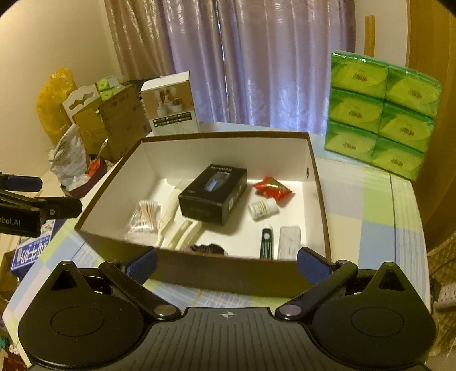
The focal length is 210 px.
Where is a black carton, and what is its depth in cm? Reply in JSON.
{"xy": [209, 199], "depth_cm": 33.0}
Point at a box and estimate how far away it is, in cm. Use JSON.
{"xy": [167, 96], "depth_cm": 49.8}
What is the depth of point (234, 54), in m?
1.17
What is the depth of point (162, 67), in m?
1.34
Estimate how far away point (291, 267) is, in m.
0.20
